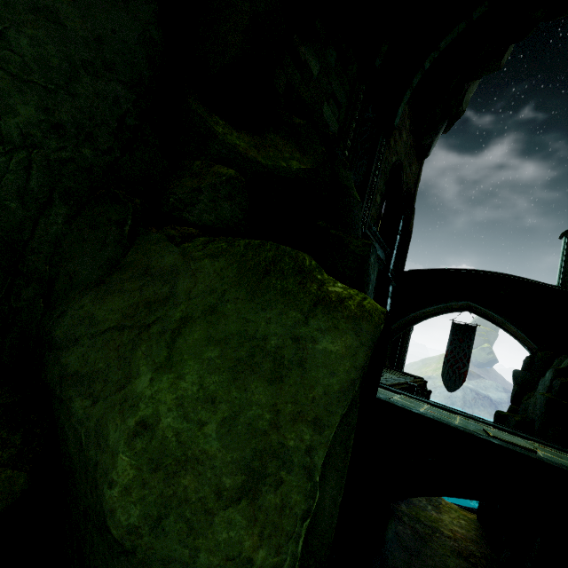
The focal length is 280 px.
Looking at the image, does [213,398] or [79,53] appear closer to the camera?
[213,398]

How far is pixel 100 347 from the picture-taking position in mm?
2473

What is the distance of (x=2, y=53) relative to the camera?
8.71 feet

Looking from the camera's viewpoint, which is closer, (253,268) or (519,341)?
(253,268)

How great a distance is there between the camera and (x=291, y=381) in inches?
88.2

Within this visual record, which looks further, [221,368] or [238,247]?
[238,247]

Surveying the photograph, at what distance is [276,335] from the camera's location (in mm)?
2412

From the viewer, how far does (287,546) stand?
1.75 meters

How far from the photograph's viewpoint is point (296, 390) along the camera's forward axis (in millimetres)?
2203

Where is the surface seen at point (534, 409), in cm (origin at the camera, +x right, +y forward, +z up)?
(901, 1021, -452)

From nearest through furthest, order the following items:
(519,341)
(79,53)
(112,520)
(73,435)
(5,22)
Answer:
(112,520), (73,435), (5,22), (79,53), (519,341)

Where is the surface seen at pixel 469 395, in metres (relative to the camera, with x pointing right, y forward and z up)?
(38.14, 58.25, -22.84)

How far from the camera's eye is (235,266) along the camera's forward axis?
9.18 feet

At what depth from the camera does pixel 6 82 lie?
270cm

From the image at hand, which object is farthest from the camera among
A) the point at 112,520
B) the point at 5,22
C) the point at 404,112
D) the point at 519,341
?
the point at 519,341

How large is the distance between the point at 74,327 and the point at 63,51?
2.92m

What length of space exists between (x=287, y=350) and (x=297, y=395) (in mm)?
363

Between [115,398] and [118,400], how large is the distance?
41 millimetres

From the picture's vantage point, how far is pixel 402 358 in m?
25.8

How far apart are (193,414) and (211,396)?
17 cm

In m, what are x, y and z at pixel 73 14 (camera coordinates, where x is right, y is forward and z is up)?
(-2.25, 3.03, 2.87)

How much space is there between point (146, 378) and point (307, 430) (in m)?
1.25

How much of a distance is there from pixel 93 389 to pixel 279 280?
1.80 m
